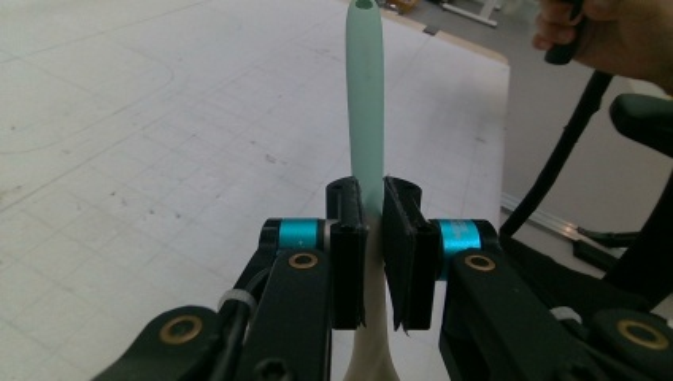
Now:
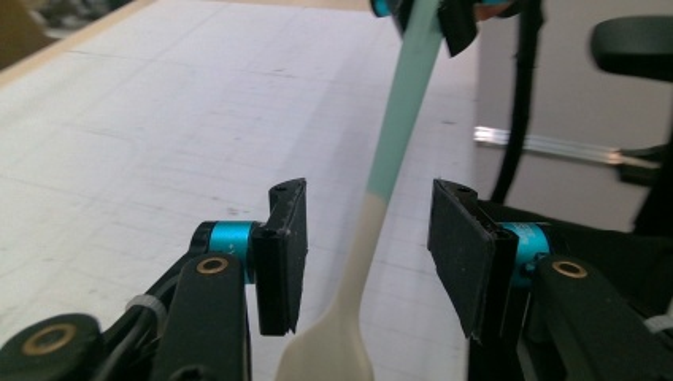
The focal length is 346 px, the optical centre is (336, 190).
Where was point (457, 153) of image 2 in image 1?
[487, 167]
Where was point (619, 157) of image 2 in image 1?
[578, 235]
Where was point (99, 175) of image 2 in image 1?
[132, 88]
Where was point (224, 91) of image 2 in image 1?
[270, 51]
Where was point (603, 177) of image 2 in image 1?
[564, 249]
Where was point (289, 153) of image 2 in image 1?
[330, 123]
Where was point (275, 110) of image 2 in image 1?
[319, 82]
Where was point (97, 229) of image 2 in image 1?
[124, 137]
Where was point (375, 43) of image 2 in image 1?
[417, 55]
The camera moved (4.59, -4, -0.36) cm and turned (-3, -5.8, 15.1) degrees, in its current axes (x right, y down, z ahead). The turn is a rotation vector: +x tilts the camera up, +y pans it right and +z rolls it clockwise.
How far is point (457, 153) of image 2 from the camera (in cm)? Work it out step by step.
Match in image 1: (487, 167)
Lens distortion: small
Without the rotation = (487, 167) rotated by (3, 5.8, -15.1) degrees = (517, 102)
Parallax in x = 517 − 457 = 60 px
Pixels from centre = 517 − 336 = 181 px
Depth = (focal length × move right − pixels from centre × move ahead) / parallax = (346 × 4.59 − 181 × (-0.36)) / 60 = (1588.14 − (-65.16)) / 60 = 1653.3 / 60 = 27.6 cm
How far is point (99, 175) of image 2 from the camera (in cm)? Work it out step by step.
Match in image 1: (132, 88)
Lens distortion: small
Without the rotation = (132, 88) rotated by (3, 5.8, -15.1) degrees = (154, 125)
Parallax in x = 154 − 99 = 55 px
Pixels from centre = 154 − 336 = -182 px
Depth = (focal length × move right − pixels from centre × move ahead) / parallax = (346 × 4.59 − (-182) × (-0.36)) / 55 = (1588.14 − 65.52) / 55 = 1522.62 / 55 = 27.7 cm
